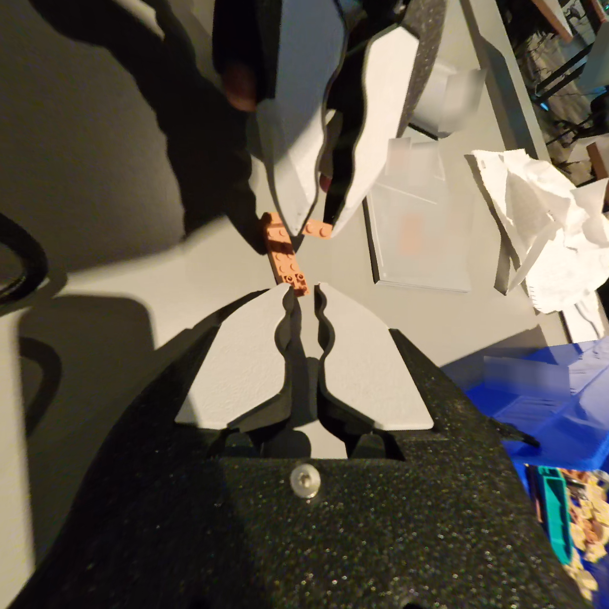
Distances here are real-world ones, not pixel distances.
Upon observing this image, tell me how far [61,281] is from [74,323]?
0.020 meters

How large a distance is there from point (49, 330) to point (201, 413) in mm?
95

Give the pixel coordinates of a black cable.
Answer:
(36, 264)

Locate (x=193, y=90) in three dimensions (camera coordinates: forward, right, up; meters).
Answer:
(0.169, -0.074, 0.142)

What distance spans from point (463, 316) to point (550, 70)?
20.511 feet

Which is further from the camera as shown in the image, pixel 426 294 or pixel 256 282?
pixel 426 294

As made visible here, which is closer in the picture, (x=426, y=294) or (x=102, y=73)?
(x=102, y=73)

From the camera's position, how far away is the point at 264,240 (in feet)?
0.544

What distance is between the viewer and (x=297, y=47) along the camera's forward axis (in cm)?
9.2

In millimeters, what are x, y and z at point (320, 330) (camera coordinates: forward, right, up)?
(107, 7, -11)

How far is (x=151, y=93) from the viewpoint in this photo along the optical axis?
0.510ft

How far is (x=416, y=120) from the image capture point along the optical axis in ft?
0.877

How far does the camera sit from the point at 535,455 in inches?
4.05

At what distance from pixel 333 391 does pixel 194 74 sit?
22.2cm

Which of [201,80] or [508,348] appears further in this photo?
[508,348]

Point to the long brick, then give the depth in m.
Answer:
(283,253), 0.164 m

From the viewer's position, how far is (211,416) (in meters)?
0.065

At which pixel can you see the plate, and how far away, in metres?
(317,229), 0.132 metres

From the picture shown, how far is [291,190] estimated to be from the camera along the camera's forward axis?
11.5cm

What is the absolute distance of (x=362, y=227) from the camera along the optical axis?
213mm
